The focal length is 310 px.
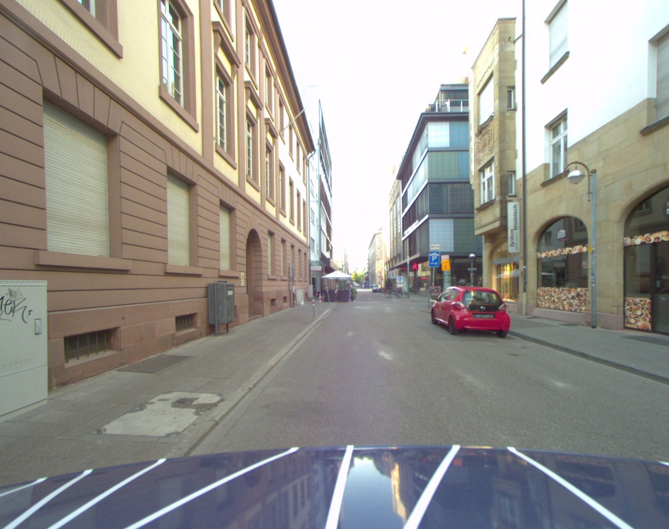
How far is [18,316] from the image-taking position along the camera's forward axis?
364 centimetres

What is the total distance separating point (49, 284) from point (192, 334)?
3.93 meters

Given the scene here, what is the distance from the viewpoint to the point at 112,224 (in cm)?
569

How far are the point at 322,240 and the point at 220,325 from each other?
2995cm

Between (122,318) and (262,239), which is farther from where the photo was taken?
(262,239)

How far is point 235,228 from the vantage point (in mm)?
11195

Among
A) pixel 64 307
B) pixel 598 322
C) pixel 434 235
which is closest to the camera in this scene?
pixel 64 307

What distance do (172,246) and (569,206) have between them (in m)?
12.0

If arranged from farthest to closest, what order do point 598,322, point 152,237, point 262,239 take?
point 262,239 → point 598,322 → point 152,237

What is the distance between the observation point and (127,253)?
5950 mm

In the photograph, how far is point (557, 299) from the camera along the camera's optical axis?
10.9 m

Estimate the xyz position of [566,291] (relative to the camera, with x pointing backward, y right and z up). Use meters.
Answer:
(-10.73, 8.34, -0.96)

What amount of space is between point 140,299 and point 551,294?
12992 mm

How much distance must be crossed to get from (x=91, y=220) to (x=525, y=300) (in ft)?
46.1

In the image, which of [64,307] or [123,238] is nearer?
[64,307]

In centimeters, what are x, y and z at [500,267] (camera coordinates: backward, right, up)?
(-1623, 887, -21)

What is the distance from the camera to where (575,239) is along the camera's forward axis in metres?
12.7

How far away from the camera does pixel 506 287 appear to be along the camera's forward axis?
50.4 ft

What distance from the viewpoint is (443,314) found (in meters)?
9.75

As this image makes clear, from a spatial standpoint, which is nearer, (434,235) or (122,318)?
(122,318)

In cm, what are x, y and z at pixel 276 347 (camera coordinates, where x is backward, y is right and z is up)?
(-816, -148, -218)

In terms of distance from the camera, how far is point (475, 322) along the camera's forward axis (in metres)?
8.50

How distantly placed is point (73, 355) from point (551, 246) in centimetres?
1490
